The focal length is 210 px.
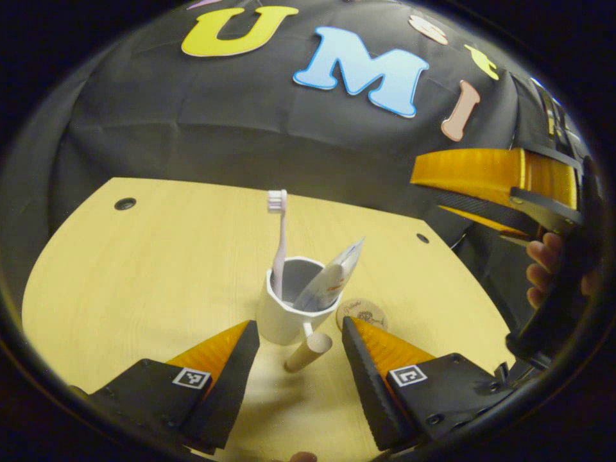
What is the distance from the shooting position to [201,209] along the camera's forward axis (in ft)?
1.433

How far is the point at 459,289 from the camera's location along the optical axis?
0.464 meters

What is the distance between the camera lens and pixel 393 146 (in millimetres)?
556

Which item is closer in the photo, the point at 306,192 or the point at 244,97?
the point at 244,97

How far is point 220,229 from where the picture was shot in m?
0.400

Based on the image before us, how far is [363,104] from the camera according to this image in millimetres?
452

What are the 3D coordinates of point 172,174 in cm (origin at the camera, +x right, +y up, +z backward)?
(-40.3, 19.8, -49.6)

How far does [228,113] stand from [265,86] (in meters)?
0.124

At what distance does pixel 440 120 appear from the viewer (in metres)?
0.492

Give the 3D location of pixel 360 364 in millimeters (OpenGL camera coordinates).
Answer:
(29, -79, -84)

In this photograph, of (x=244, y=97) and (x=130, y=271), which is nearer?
(x=130, y=271)

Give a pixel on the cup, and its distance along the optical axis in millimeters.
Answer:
(285,314), 178 millimeters

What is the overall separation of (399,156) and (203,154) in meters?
0.597

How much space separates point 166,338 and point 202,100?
0.582 meters

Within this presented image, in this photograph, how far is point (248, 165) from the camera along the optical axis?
21.13 inches

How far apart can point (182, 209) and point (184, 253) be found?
15.9 centimetres

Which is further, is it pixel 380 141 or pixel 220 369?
pixel 380 141

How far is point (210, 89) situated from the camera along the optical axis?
1.164 ft
